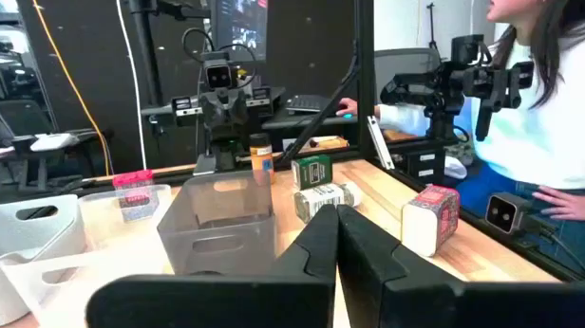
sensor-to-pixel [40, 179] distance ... 7.0 feet.
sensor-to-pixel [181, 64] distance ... 8.1 feet.
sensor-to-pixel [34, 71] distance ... 8.2 feet.
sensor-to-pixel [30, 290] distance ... 1.1 feet.
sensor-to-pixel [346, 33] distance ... 9.6 feet.
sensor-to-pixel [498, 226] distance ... 1.4 feet.
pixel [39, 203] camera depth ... 1.6 feet.
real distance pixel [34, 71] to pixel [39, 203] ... 9.0 feet.
